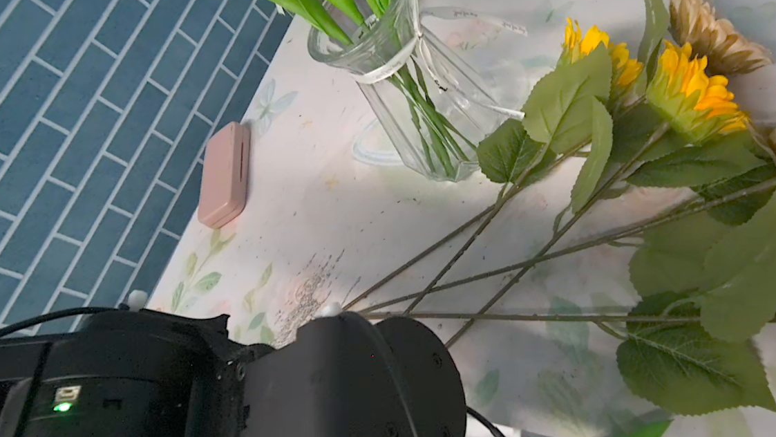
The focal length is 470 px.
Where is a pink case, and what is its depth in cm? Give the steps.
Location: (222, 198)
Edge pixels: (218, 226), (233, 122)
Size in pixels = √((233 - 218)² + (226 - 122)²) = 105 px
Actual size ≈ 15.6 cm
Distance = focal length · actual size / size in pixels = 470 · 15.6 / 105 = 69.8 cm
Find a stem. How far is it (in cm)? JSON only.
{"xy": [678, 213], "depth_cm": 33.6}
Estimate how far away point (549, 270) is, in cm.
38.9
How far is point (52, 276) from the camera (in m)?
0.653
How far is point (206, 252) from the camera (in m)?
0.665
